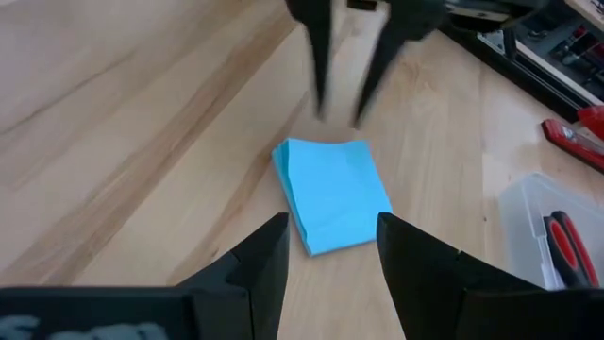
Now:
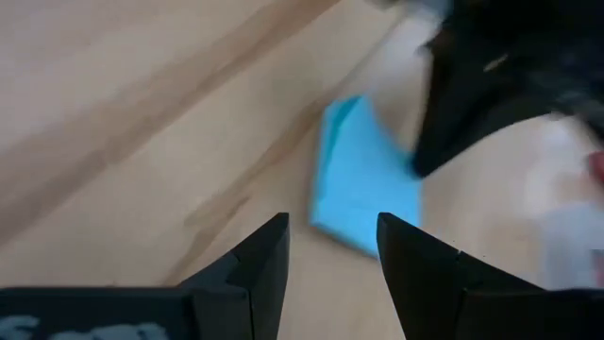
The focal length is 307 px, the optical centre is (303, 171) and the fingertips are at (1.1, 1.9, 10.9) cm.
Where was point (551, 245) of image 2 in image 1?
[512, 222]
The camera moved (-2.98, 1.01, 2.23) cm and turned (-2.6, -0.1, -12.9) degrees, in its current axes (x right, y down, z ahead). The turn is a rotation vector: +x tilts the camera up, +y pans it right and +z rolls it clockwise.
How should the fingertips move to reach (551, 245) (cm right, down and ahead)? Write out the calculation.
Match in image 1: (512, 222)
Lens distortion: small
Corrected for the turn = (512, 222) rotated by (2.6, 0.1, 12.9) degrees = (496, 253)
Parallax in x = 496 - 551 = -55 px
Pixels from centre = 496 - 303 = 193 px
Depth = (focal length * move right - pixels from centre * move ahead) / parallax = (307 * (-2.98) - 193 * 2.23) / (-55) = (-914.86 - 430.39) / (-55) = -1345.25 / (-55) = 24.5 cm
Right of the camera ≈ 20.1 cm
Down from the camera ≈ 5.9 cm
Offset = (right, down, depth) - fingertips = (20.1, 5.9, 24.5) - (1.1, 1.9, 10.9) = (19.0, 4.0, 13.6) cm
Would closing now pinch that exact spot? no
